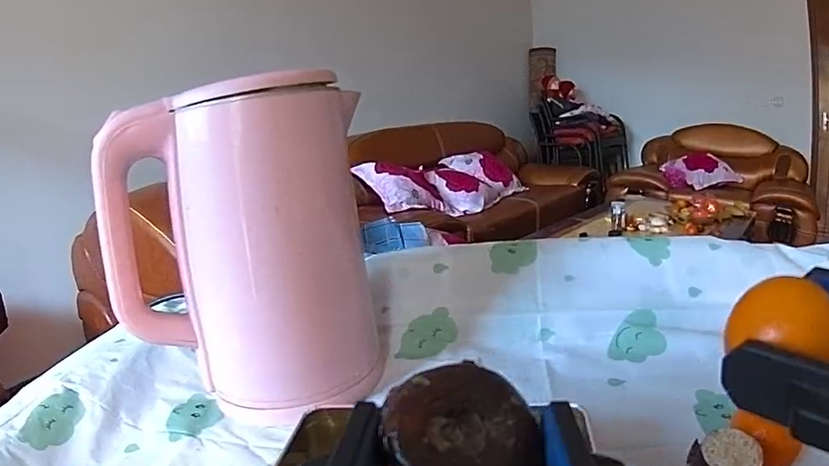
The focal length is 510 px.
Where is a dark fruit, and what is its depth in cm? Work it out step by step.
Location: (460, 442)
Edge pixels: (381, 453), (542, 435)
Span in pixels = √((542 − 381)² + (453 − 435)²) = 162 px
Actual span ≈ 3.6 cm
Distance from the camera = focal length × actual span ÷ span in pixels = 510 × 3.6 ÷ 162 = 11.3 cm
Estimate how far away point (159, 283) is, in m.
1.147
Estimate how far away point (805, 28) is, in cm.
304.0
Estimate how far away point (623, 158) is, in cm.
420.5
